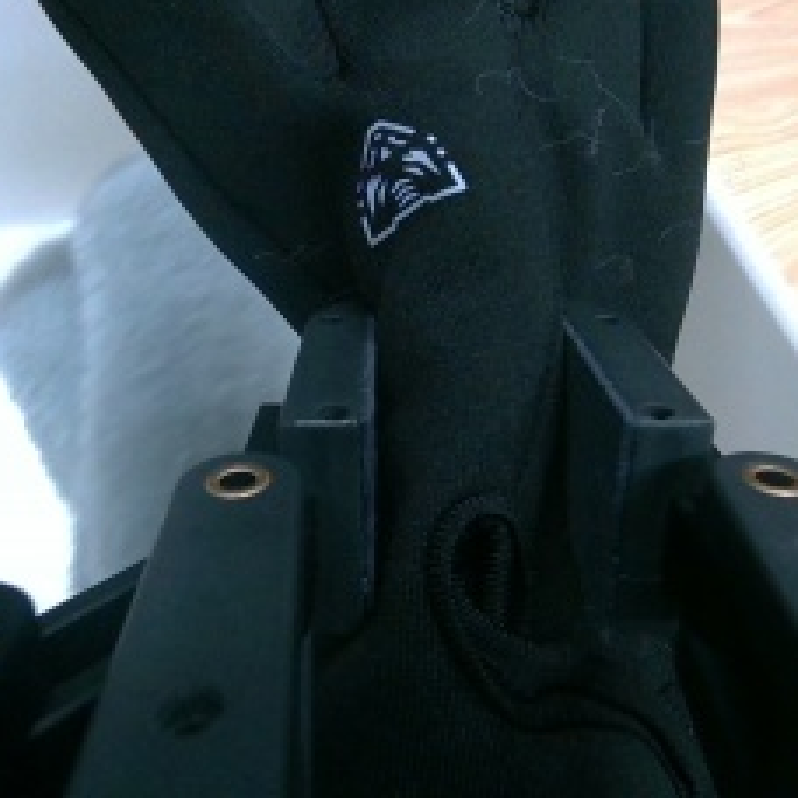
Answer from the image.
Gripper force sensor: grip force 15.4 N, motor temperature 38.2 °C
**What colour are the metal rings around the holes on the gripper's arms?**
Copper or gold

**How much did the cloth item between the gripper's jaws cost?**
Can't tell from the photo

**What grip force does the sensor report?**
15.4 N

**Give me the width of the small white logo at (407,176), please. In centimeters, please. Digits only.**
1.3

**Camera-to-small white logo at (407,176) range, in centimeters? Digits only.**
10.3

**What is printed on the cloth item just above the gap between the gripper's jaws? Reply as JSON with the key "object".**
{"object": "logo"}

